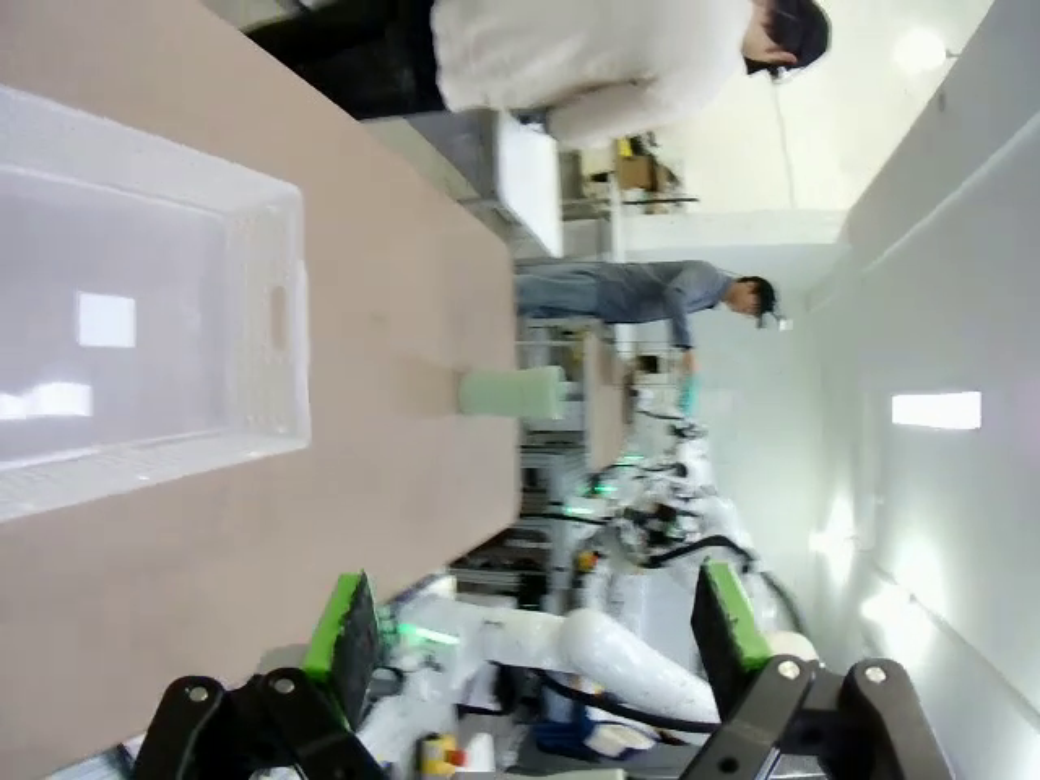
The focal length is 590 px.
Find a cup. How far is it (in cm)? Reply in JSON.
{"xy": [511, 392], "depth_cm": 93.6}
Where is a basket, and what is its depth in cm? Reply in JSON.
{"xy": [286, 212], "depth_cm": 43.5}
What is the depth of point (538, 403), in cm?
92.5
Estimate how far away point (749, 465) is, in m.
4.482
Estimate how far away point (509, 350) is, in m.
1.188
